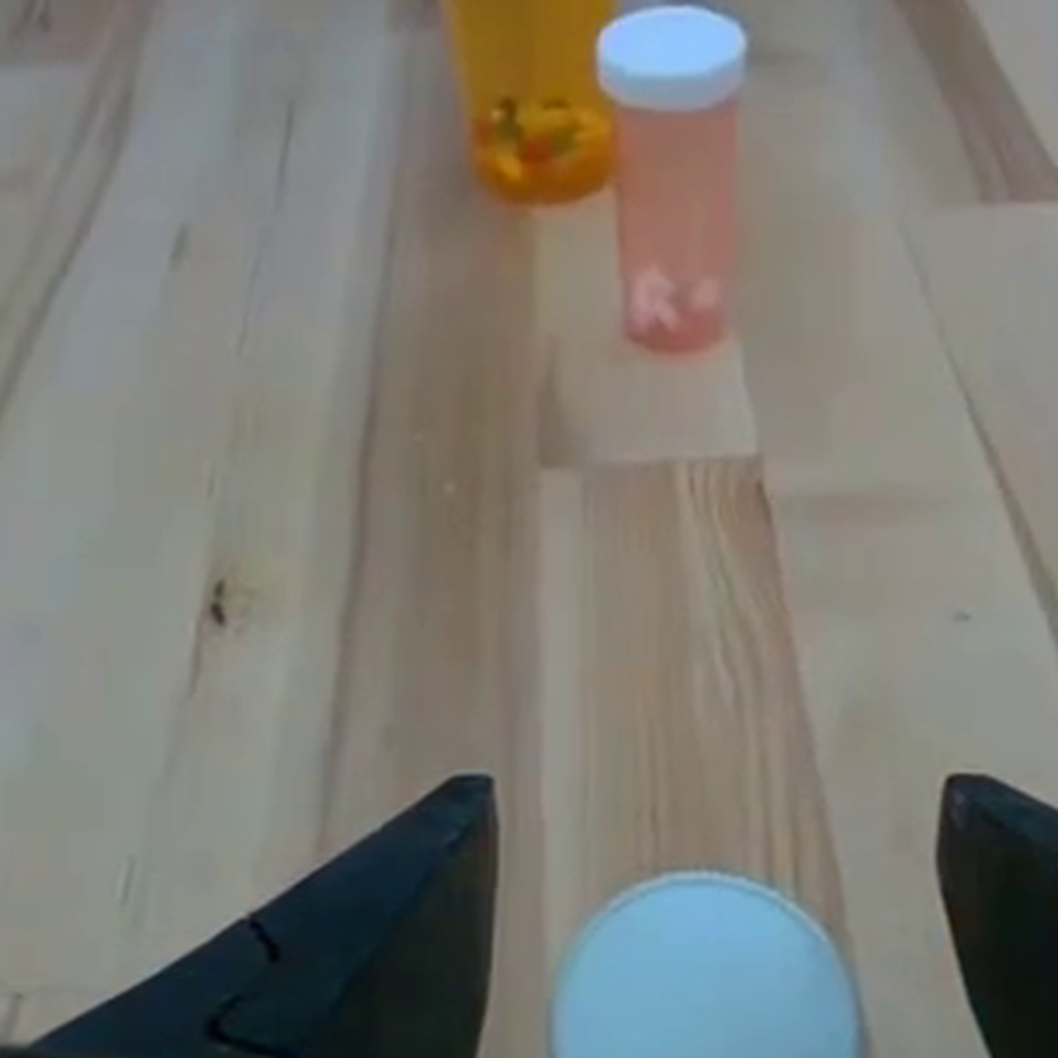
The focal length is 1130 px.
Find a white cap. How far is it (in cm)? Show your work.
Location: (660, 57)
Edges: (598, 58), (744, 58)
Size in pixels = 744 - 598 = 146 px
Physical size ~ 2.5 cm
Depth = focal length * physical size / size in pixels = 1130 * 2.5 / 146 = 19.3 cm
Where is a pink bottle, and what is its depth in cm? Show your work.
Location: (678, 254)
Edges: (615, 180), (733, 180)
Size in pixels = 733 - 615 = 118 px
Physical size ~ 2.2 cm
Depth = focal length * physical size / size in pixels = 1130 * 2.2 / 118 = 21.1 cm
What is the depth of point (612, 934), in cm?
10.0
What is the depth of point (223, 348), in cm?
24.8
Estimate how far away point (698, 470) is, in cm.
21.9
